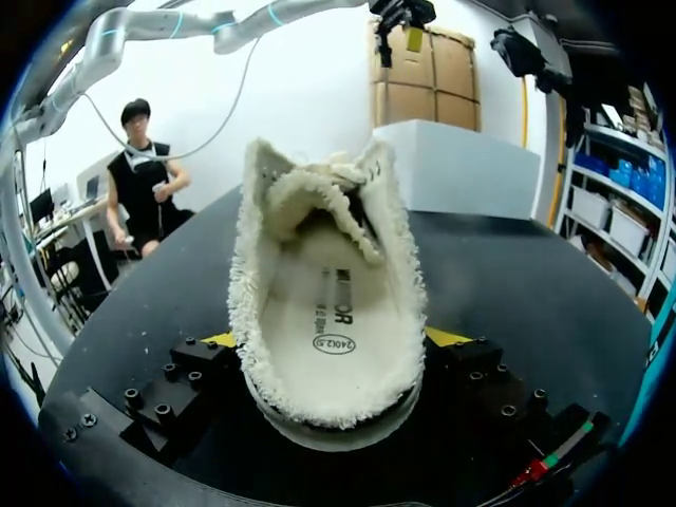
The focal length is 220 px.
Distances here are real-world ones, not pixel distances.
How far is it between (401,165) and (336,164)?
0.726ft

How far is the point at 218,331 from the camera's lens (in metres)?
0.119

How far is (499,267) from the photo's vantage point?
0.184 m

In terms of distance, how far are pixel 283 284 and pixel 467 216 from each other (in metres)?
0.328

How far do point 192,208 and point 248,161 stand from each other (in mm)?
1848

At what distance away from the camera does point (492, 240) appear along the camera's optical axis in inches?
9.62

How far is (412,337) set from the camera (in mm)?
72

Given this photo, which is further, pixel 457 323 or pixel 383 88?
pixel 383 88

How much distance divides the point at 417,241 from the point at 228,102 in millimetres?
1634

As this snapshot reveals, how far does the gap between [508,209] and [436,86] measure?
1317 mm

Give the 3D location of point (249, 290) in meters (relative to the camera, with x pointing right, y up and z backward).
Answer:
(-0.034, -0.016, -0.082)

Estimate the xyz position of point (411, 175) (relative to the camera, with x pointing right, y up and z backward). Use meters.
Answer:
(0.112, 0.114, -0.316)

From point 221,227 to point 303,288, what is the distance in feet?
0.696

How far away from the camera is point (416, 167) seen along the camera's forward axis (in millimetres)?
301

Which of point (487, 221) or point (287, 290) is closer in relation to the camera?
point (287, 290)

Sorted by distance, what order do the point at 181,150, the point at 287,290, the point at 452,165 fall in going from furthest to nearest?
the point at 181,150 > the point at 452,165 > the point at 287,290

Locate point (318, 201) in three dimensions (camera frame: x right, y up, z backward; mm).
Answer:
(-11, 28, -123)

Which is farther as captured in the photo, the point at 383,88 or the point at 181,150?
the point at 181,150

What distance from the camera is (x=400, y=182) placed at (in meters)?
0.369

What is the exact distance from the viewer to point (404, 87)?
1.102 m

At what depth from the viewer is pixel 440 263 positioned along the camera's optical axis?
0.195 m

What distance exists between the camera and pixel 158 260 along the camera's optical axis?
0.194m

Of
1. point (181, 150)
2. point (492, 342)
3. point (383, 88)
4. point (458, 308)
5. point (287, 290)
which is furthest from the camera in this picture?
point (181, 150)
